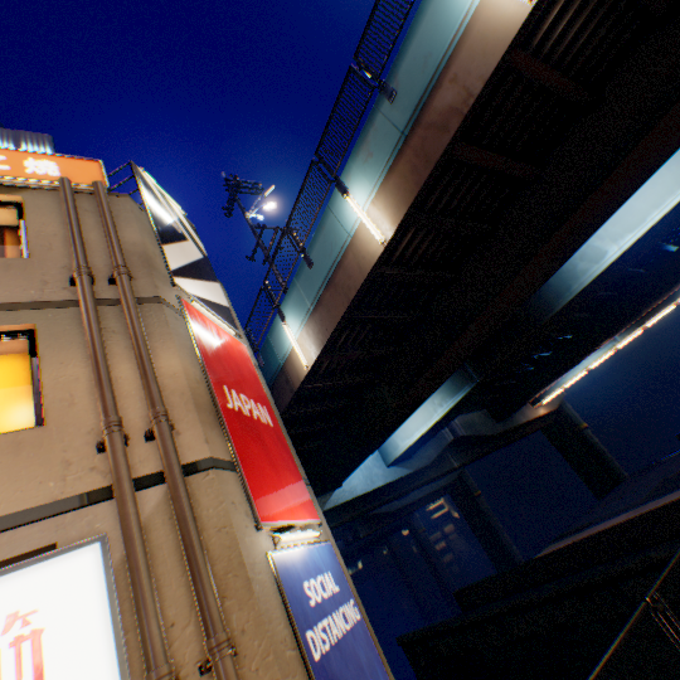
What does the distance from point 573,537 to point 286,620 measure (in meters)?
23.2

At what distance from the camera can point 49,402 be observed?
5.03 meters

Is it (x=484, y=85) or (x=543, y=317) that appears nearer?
(x=484, y=85)

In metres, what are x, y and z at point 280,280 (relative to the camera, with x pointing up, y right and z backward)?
(2.26, -2.25, -14.87)

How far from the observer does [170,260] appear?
816cm

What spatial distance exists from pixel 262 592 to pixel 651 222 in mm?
14753

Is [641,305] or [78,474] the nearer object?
[78,474]

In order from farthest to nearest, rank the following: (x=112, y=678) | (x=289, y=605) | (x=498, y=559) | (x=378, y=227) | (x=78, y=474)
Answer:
(x=498, y=559), (x=378, y=227), (x=289, y=605), (x=78, y=474), (x=112, y=678)

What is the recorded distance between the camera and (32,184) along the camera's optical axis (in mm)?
7109

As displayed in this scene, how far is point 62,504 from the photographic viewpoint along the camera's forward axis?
4.44m

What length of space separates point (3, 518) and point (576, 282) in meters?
16.3

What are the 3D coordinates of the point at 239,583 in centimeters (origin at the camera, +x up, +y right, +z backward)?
(-273, -114, -470)

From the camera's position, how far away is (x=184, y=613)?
432cm

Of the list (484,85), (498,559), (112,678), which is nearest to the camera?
(112,678)

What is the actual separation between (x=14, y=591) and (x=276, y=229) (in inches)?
491

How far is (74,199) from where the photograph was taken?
6.96 m

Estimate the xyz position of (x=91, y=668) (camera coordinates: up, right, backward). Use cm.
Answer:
(-282, -216, -362)

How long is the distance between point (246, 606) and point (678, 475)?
26.4 meters

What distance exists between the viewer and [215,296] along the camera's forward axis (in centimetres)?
979

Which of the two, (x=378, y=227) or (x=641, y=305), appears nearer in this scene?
(x=378, y=227)

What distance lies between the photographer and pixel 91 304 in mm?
5726

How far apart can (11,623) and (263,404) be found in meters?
5.24

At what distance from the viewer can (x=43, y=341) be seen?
18.0 ft
